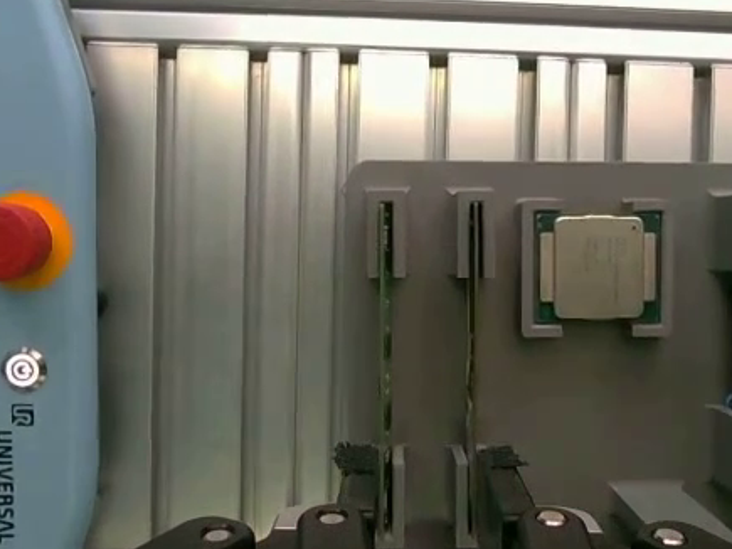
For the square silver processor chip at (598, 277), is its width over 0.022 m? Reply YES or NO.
YES
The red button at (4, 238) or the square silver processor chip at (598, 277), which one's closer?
The red button.
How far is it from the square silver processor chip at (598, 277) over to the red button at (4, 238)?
approx 0.227 m
